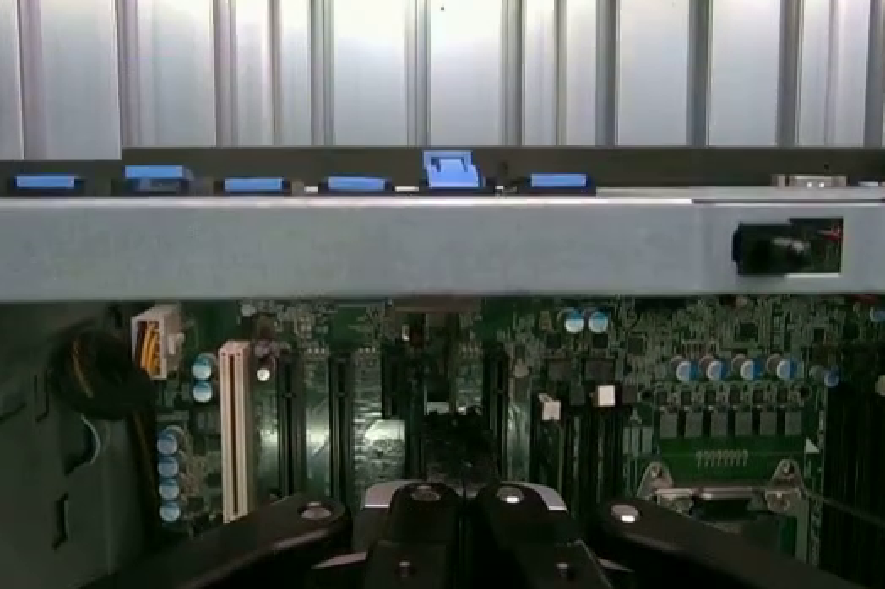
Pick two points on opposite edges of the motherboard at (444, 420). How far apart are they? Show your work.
Physical span: about 27.3 cm
Endpoints: (156, 415), (825, 428)
Span in pixels = sqrt((825 - 156)^2 + (428 - 415)^2) = 669 px
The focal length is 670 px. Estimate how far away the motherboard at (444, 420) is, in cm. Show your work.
Distance from the camera = focal length * physical span / span in pixels = 670 * 27.3 / 669 = 27.3 cm
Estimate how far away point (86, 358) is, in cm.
20.4
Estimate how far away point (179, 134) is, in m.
0.271
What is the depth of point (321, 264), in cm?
11.0
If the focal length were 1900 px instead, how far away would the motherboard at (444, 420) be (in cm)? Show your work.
Distance from the camera = focal length * physical span / span in pixels = 1900 * 27.3 / 669 = 77.5 cm
